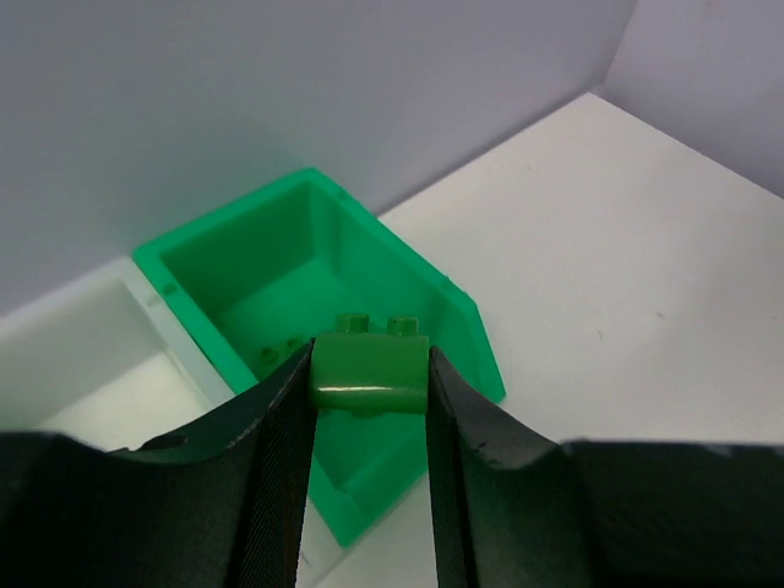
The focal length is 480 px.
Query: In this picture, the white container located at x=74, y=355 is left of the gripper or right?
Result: left
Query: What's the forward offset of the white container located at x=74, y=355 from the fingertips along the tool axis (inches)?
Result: 2.2
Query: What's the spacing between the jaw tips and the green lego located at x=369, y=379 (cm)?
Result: 2.3
